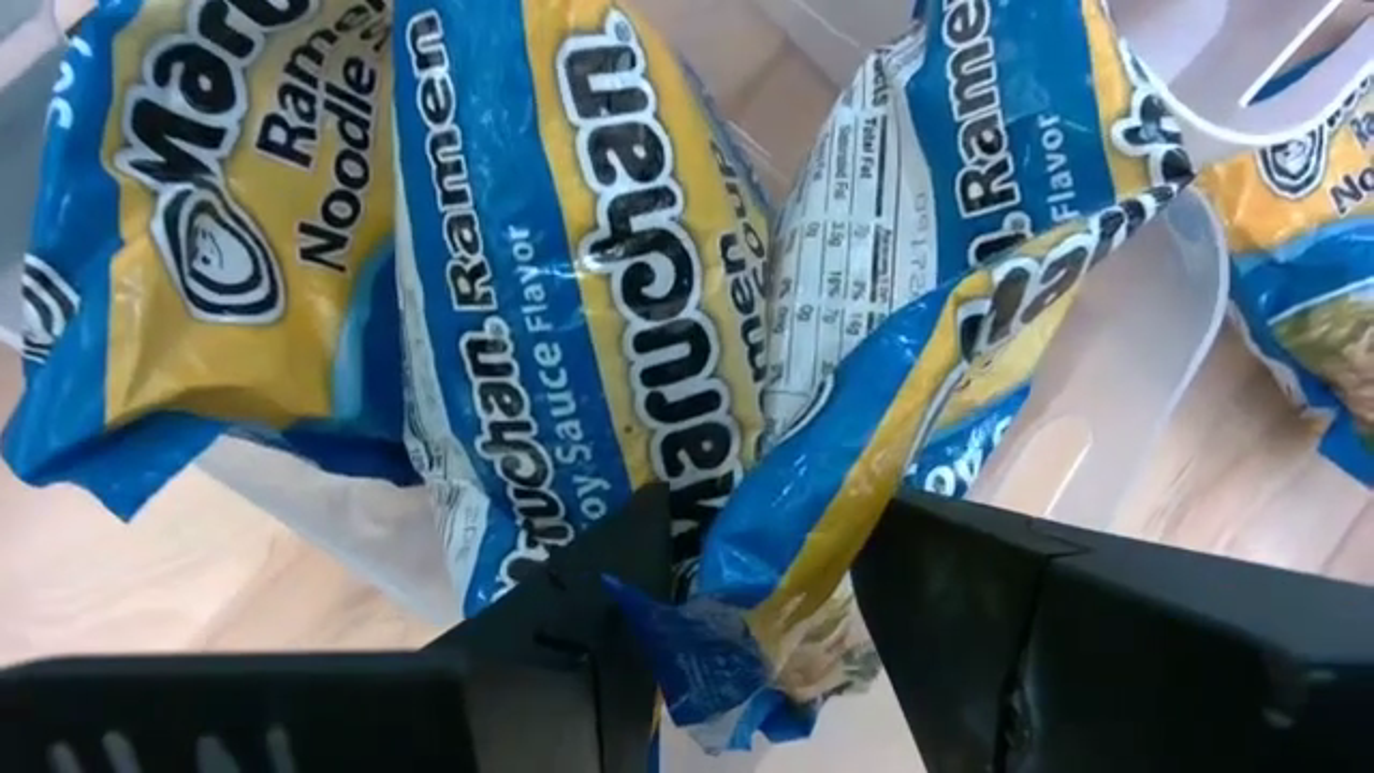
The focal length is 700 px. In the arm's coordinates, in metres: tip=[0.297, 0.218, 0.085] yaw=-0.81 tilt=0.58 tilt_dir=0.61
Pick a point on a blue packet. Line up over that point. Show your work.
Blue packet: pixel (211, 318)
Spot straight below the gripper: (757, 514)
Offset right in the picture ≈ -0.076 m
Offset up in the picture ≈ 0.024 m
Picture right, in the arm's axes = (cos(yaw), sin(yaw)) = (cos(-0.81), sin(-0.81)) = (0.689, -0.724)
Picture up, in the arm's axes = (-sin(yaw), cos(yaw)) = (0.724, 0.689)
Move = offset right × picture right + offset up × picture up = -0.076 × (0.689, -0.724) + 0.024 × (0.724, 0.689) = (-0.035, 0.072) m
New position = tip + move = (0.297, 0.218) + (-0.035, 0.072) = (0.262, 0.290) m
Length of the move = √((-0.035)² + 0.072²) = 0.080 m
Lined up before the move (within 0.02 m)? 0.080 ≥ 0.02, so no
